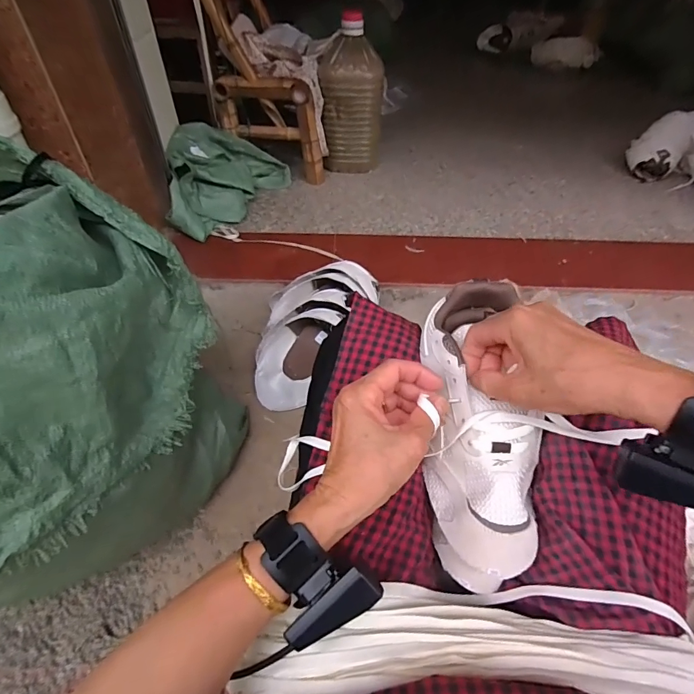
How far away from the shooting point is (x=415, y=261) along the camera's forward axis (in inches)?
42.25

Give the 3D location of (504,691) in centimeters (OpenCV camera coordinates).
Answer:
(9.3, 20.3, 24.8)

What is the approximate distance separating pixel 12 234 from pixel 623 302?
3.555ft

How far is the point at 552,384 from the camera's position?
280mm

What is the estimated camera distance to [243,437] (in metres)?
0.800

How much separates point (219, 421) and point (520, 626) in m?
0.553

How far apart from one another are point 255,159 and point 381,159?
420 millimetres

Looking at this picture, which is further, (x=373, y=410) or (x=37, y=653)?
(x=37, y=653)

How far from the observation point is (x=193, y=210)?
113.7 cm

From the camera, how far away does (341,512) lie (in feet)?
0.959

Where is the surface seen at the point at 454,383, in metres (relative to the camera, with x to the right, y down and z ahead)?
(0.092, 0.032, 0.363)

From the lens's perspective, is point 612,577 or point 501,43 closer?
point 612,577

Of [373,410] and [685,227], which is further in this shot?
[685,227]

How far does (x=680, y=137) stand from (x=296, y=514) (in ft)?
5.317

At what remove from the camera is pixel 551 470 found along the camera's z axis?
1.184 feet

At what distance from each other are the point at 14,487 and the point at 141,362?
0.639 ft

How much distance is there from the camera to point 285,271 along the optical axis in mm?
1074

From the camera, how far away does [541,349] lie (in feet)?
0.943

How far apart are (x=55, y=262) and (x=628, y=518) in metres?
0.565

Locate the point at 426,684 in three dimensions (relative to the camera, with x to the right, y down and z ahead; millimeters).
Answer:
(49, 205, 256)

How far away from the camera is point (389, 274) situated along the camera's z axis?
3.433 ft

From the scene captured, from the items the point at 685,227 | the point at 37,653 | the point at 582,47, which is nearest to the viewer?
the point at 37,653

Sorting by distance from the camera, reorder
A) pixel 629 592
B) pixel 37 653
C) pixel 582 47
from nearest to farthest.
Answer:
pixel 629 592 → pixel 37 653 → pixel 582 47
